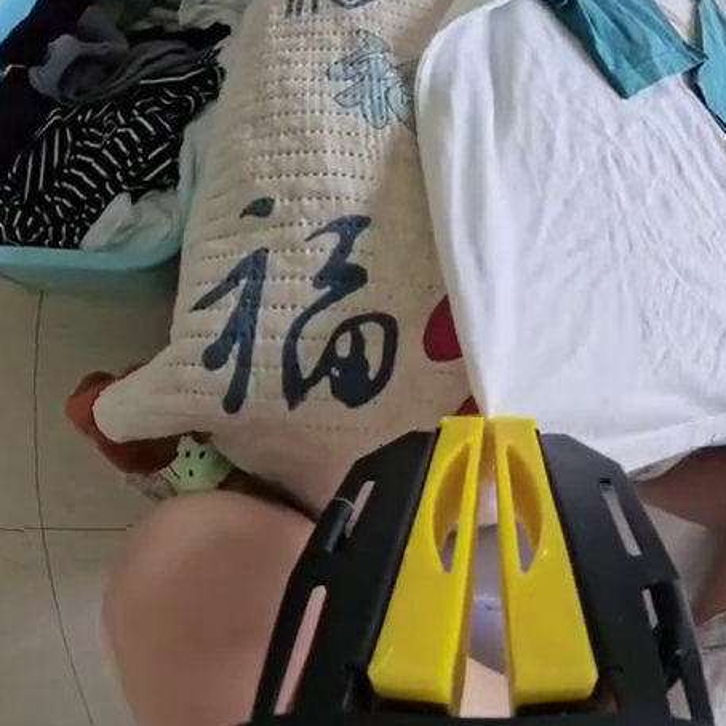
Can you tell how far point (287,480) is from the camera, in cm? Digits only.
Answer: 25.3
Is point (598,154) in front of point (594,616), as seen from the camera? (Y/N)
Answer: N
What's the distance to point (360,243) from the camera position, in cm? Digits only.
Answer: 21.1
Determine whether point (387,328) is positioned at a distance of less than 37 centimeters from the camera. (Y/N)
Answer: Y
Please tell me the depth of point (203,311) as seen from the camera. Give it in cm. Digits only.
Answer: 21.3
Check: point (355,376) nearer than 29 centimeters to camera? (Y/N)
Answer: Y
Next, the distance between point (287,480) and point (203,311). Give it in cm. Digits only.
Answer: 10.4
